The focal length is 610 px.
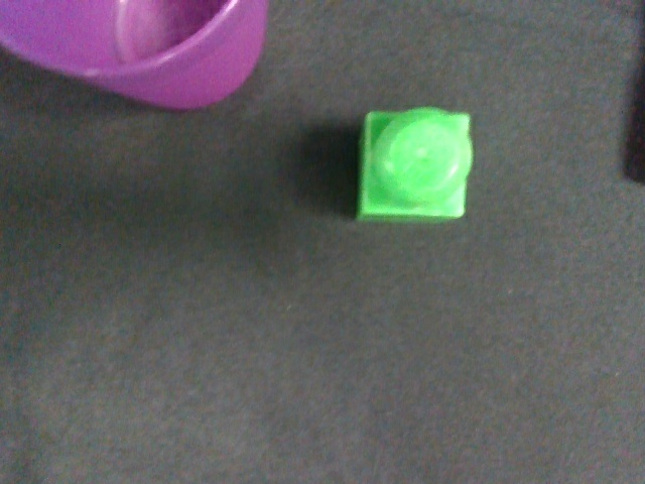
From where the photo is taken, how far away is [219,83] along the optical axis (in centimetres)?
19.5

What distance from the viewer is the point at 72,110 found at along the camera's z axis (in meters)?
0.226

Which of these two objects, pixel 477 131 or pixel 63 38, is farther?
pixel 477 131

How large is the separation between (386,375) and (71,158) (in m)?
0.140

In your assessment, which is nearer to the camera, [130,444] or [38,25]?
[38,25]

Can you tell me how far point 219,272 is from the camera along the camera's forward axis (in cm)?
22.4

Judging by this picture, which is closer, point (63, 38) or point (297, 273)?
point (63, 38)

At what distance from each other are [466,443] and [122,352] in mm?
129

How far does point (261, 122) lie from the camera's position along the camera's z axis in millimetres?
225

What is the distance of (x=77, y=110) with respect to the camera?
0.226 metres

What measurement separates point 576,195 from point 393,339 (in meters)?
0.084

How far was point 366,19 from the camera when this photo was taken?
224 millimetres

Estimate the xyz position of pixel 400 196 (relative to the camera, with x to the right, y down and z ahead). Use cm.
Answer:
(2.1, -1.3, 17.1)

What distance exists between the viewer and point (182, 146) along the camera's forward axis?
8.86 inches

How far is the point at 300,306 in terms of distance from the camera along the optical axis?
0.734ft

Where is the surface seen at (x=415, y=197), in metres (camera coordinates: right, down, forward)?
(0.025, -0.013, 0.169)

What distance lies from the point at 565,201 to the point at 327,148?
0.289ft

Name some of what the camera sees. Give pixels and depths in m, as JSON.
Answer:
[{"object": "green block", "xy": [414, 165], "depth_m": 0.167}, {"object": "purple cup", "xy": [180, 61], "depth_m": 0.150}]
